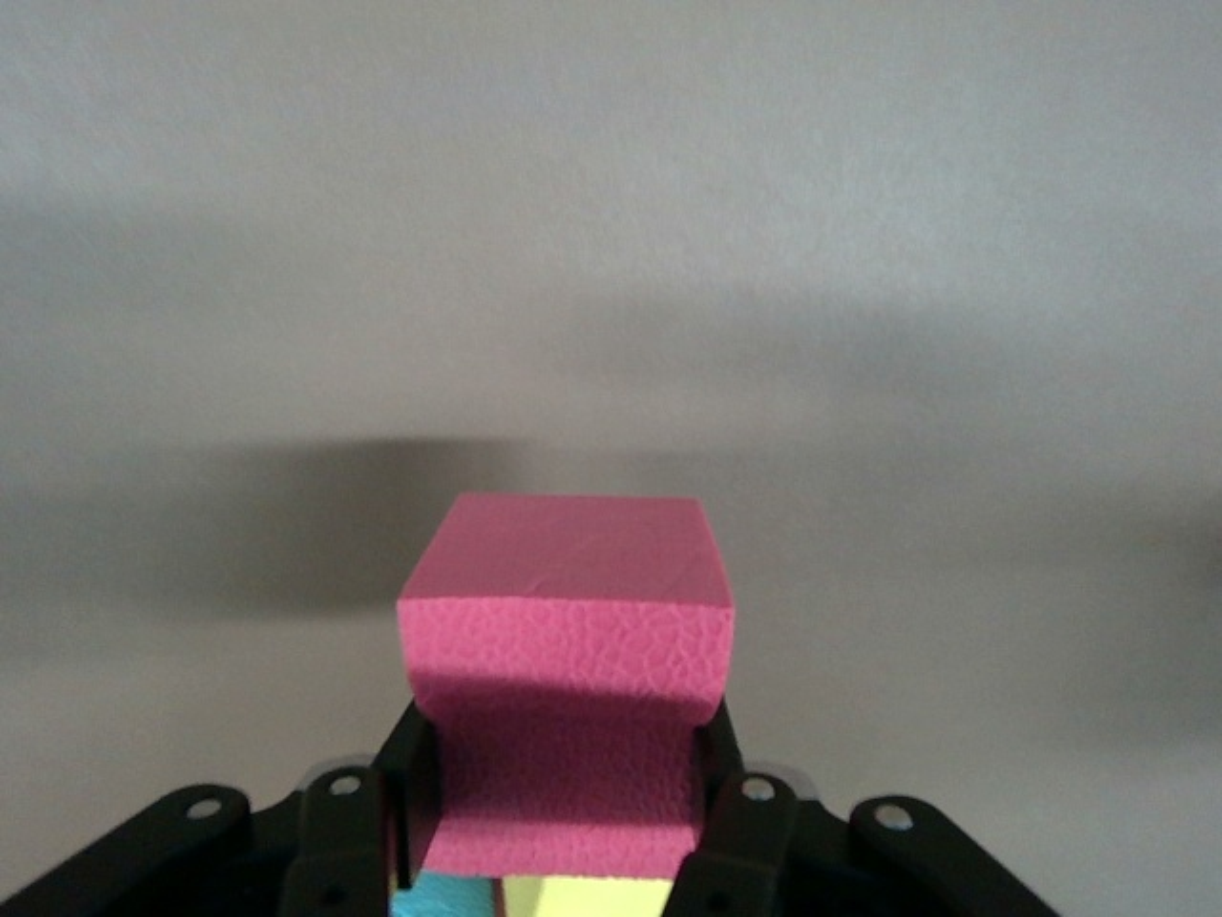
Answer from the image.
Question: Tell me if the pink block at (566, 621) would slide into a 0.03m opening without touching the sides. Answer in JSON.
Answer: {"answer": false}

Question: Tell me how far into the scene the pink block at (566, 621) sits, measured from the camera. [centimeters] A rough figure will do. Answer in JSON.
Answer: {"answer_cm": 13}

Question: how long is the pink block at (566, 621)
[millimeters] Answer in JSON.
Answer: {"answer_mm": 79}

